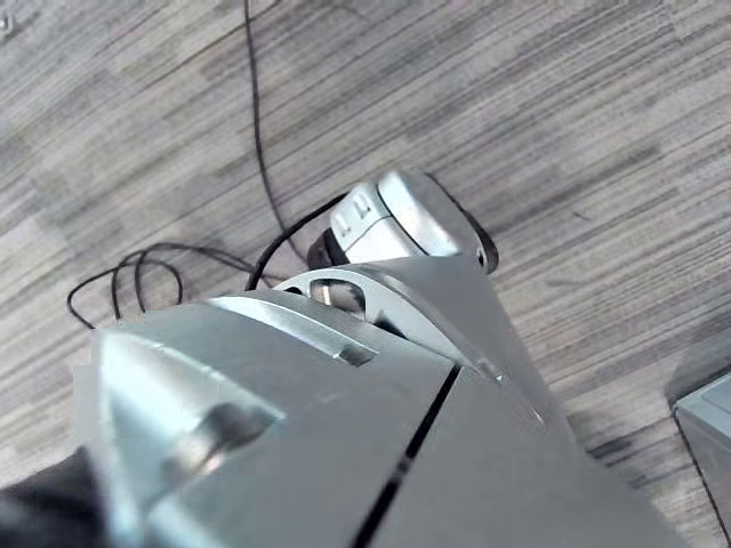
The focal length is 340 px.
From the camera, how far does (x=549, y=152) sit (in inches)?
19.81

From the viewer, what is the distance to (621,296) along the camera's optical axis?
516 millimetres

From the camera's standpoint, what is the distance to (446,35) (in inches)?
18.92

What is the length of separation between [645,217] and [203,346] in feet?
2.031

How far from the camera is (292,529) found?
65 mm

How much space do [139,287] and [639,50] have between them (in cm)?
80.2

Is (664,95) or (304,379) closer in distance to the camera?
(304,379)

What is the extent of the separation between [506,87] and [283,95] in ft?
1.044

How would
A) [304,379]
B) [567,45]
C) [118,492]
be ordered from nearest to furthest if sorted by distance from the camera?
[118,492] < [304,379] < [567,45]

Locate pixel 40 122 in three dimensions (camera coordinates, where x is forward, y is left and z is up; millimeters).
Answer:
(526, 515, 245)

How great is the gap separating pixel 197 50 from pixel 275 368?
57.7 cm

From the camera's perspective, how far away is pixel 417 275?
0.180 m

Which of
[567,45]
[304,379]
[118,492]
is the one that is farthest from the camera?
[567,45]

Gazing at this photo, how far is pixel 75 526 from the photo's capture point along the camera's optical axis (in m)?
0.064

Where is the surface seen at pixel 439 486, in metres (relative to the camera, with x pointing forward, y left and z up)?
(0.085, -0.016, -0.050)

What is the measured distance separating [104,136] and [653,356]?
35.12 inches

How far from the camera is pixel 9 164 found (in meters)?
0.539

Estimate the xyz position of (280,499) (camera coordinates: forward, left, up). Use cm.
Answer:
(7.0, 1.9, -4.4)

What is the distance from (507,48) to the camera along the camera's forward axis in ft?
1.579

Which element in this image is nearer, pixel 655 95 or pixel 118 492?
pixel 118 492

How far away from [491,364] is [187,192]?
54.4cm

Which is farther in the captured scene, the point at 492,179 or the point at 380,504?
the point at 492,179

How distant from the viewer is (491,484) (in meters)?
0.092
